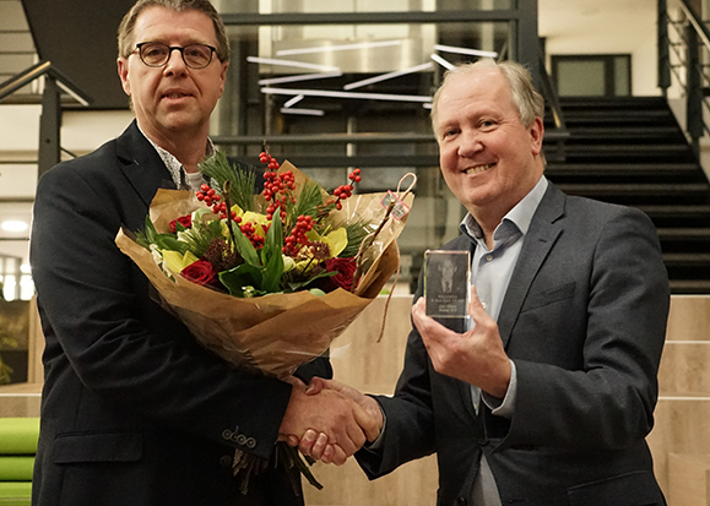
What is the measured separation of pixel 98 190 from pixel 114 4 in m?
5.72

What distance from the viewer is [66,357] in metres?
1.45

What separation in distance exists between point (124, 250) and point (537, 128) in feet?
3.00

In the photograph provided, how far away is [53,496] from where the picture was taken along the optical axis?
4.56 ft

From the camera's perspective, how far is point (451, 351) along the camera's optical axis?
4.23ft

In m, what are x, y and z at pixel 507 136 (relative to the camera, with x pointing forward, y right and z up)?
(1.65, 0.31, 0.23)

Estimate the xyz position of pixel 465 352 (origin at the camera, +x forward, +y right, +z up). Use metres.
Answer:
(1.29, 0.17, -0.16)

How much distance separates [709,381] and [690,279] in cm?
188

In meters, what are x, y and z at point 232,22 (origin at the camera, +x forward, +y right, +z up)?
(5.00, -0.75, 1.40)

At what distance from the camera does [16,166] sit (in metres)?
8.39

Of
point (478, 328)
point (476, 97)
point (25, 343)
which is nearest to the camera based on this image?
point (478, 328)

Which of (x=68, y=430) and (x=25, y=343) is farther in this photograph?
(x=25, y=343)

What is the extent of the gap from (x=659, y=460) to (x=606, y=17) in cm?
984

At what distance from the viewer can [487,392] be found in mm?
1408

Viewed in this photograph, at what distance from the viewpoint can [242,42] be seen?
5.01m

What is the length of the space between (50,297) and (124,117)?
6.42 metres

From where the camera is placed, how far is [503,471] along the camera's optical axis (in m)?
1.50

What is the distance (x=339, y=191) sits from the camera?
1418 mm

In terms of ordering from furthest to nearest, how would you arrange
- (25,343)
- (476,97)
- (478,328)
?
(25,343)
(476,97)
(478,328)

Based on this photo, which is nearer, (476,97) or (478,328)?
(478,328)

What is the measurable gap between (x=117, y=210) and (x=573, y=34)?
1231 centimetres

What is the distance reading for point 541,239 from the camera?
160 centimetres

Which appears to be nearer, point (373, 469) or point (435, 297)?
point (435, 297)
